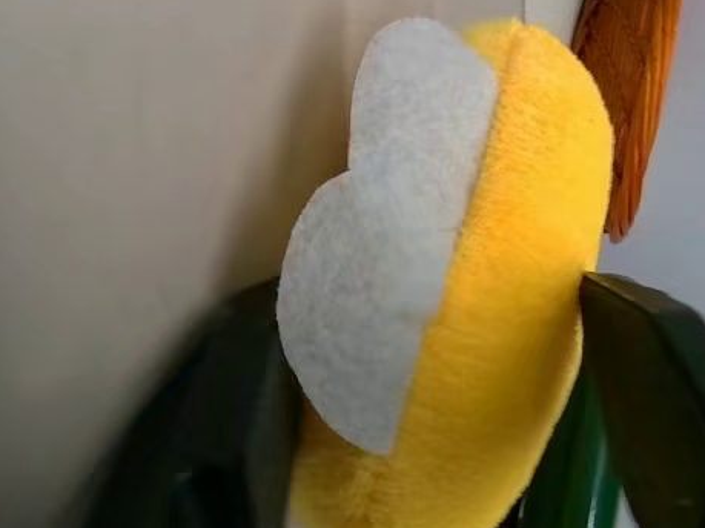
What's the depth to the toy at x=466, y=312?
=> Roughly 7.9 cm.
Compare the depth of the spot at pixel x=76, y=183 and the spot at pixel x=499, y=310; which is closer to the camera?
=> The nearer one is the spot at pixel x=76, y=183.
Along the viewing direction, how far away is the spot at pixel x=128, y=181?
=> The camera is 6.6 cm from the spot at pixel x=128, y=181.
